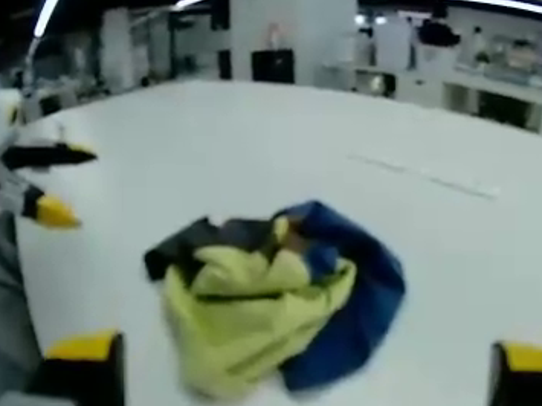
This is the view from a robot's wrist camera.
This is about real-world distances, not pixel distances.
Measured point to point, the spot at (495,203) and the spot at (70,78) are 234 inches apart.
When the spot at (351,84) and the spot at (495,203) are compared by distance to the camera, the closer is the spot at (495,203).
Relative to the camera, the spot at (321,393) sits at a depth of 8 inches.
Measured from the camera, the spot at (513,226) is 14 inches away.
